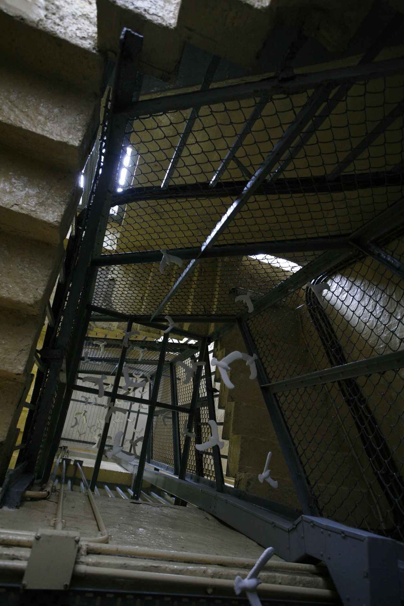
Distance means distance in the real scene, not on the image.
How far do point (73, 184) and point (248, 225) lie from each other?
55.7 inches

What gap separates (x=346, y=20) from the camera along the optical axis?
5.10ft

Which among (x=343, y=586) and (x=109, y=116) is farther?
(x=109, y=116)

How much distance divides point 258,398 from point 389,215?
2.37 m

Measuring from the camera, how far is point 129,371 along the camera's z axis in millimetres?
7035

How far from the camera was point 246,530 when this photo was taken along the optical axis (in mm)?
2314

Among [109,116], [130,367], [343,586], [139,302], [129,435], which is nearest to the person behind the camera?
[343,586]

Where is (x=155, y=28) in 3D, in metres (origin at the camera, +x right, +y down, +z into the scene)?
(-0.20, -1.20, 1.59)

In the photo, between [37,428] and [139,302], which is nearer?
[37,428]

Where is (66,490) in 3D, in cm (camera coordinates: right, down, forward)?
(-101, 140, 273)

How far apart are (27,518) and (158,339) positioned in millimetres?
3976

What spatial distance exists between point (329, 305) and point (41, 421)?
8.93 ft

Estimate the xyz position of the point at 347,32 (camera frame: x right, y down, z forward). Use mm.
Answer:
(634, -1177, 1584)

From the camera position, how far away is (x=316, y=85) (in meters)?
1.54

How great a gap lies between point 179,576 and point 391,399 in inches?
98.7

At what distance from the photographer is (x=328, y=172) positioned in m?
2.38

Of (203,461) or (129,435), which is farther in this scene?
(129,435)

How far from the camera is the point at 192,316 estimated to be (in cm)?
401

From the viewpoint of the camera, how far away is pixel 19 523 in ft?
4.65

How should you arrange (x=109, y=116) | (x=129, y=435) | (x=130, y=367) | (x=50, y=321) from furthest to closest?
(x=129, y=435) > (x=130, y=367) > (x=50, y=321) > (x=109, y=116)

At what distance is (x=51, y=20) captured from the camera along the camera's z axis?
1615mm

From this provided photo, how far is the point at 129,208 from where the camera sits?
263 cm

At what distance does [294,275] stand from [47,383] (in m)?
1.87
